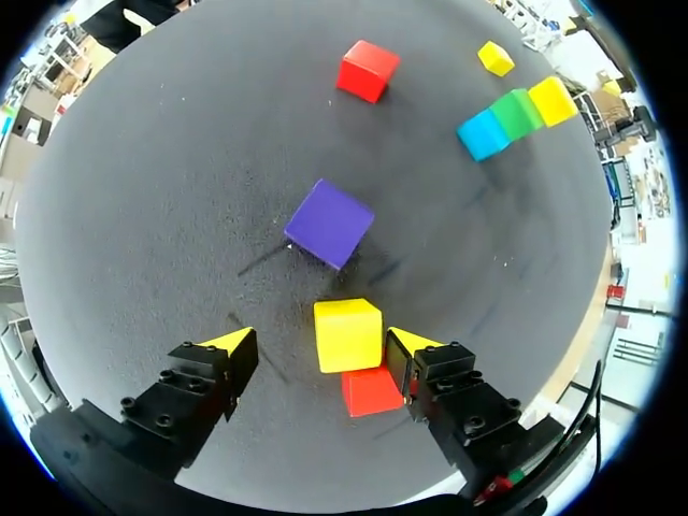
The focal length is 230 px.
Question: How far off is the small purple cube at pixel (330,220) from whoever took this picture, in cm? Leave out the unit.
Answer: 9.6

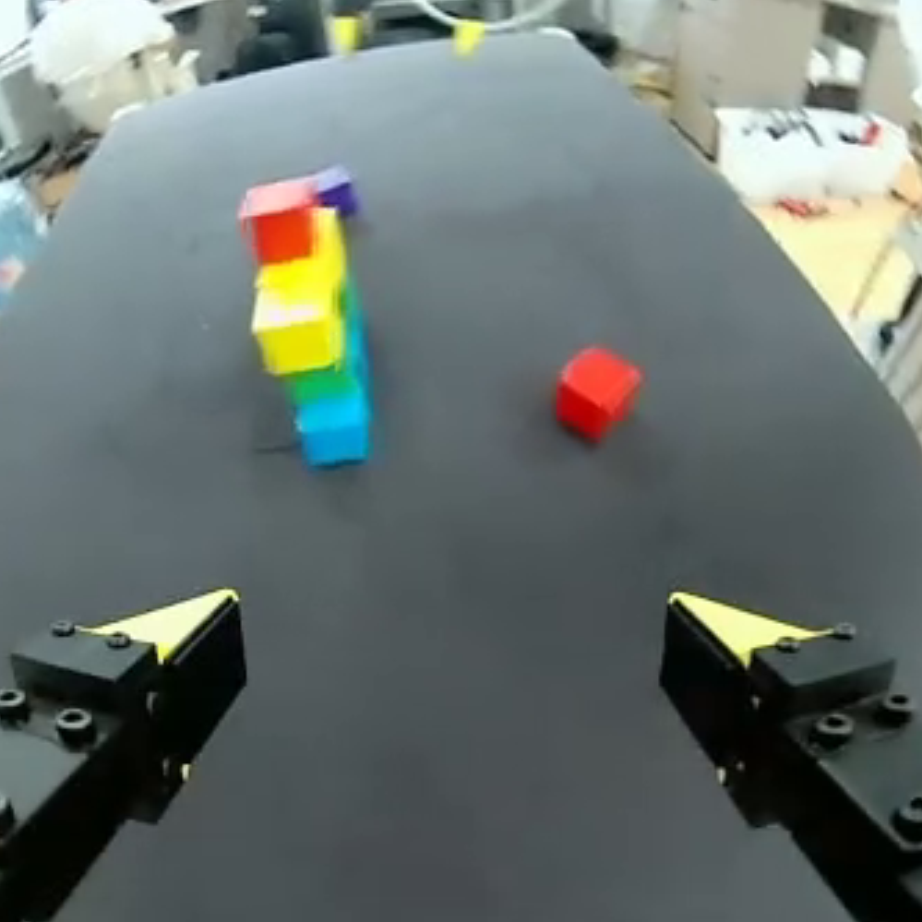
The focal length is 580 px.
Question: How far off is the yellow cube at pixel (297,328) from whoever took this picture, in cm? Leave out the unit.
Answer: 25.5

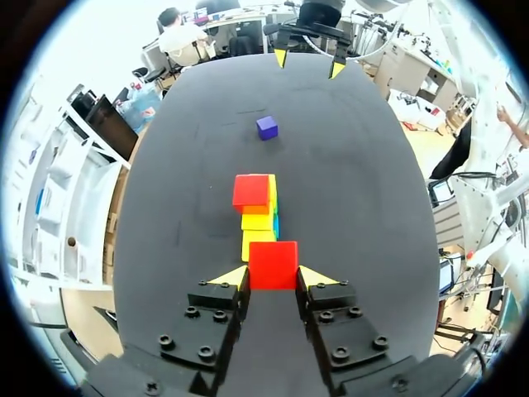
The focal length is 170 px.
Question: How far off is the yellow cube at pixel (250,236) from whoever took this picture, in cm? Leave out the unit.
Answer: 17.0

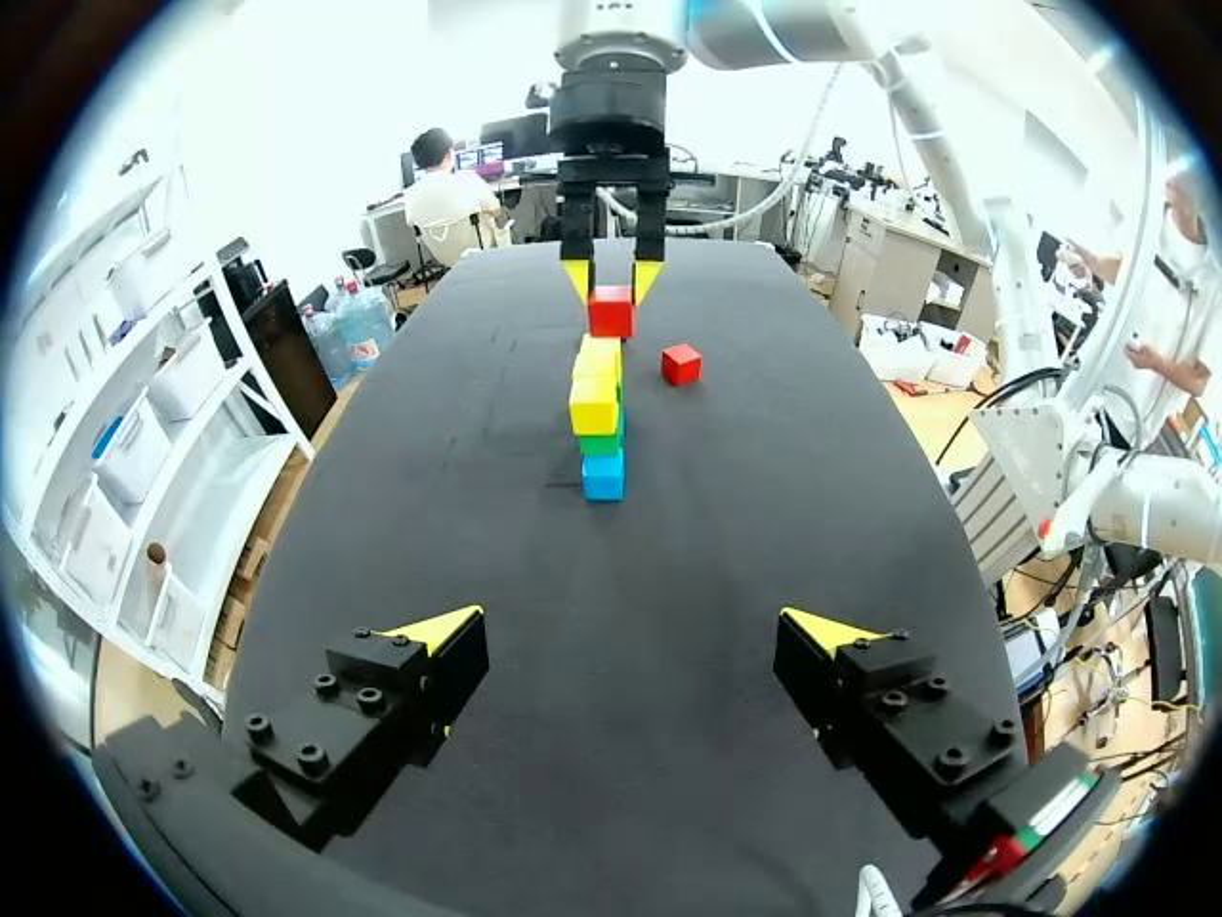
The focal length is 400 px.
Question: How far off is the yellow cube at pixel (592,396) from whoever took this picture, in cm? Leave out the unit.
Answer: 27.6

